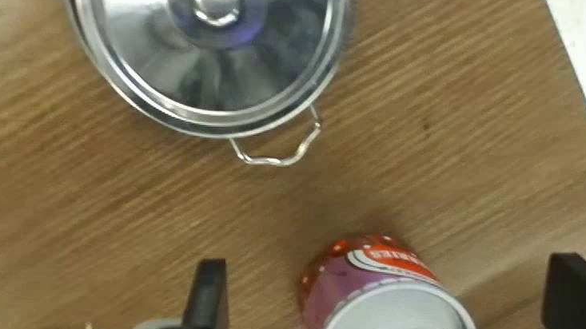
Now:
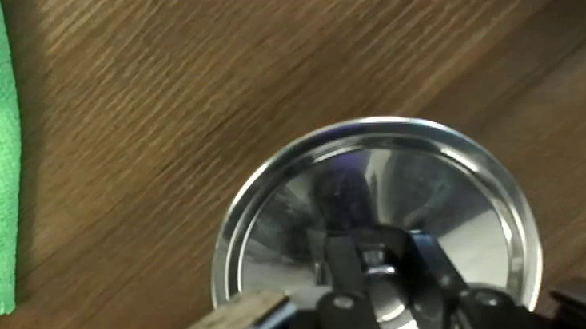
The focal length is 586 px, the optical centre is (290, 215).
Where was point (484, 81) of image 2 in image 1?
out of view
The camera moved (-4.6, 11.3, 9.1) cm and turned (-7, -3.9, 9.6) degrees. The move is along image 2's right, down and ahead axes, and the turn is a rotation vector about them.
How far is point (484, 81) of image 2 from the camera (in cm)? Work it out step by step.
In image 1: out of view, so can't triangulate
Depth ≈ 22.1 cm
